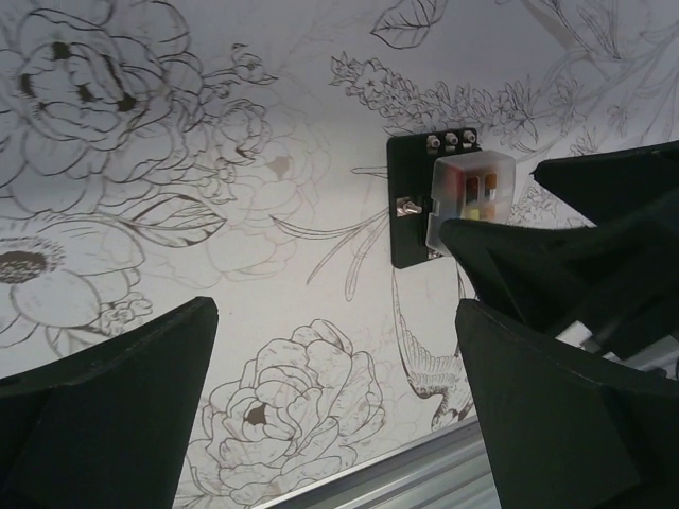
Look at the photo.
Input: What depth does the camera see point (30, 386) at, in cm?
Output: I'd estimate 6.9 centimetres.
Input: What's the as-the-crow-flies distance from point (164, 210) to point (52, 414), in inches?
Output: approx 5.9 inches
